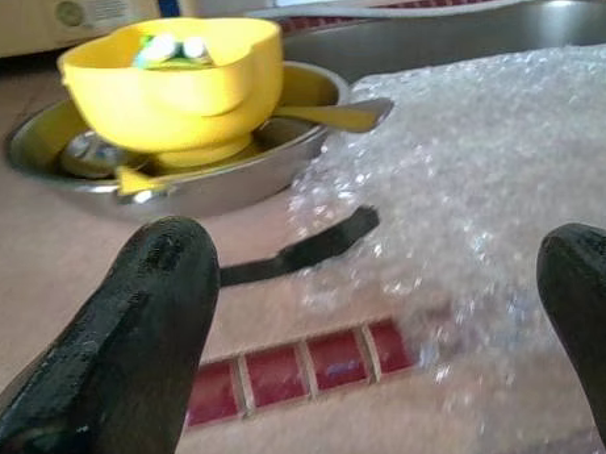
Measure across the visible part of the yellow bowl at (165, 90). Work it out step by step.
Real size ≈ 10.1 cm
Edges: (69, 90), (280, 90)
Size in pixels = 280 - 69 = 211 px
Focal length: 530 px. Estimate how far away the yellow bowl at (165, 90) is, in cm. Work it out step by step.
Distance from the camera = focal length × real size / size in pixels = 530 × 10.1 / 211 = 25.4 cm
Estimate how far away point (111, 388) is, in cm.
6.1
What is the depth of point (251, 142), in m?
0.28
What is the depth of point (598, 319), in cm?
8.3
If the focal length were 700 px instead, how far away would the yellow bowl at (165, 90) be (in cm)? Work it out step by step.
Distance from the camera = focal length × real size / size in pixels = 700 × 10.1 / 211 = 33.5 cm
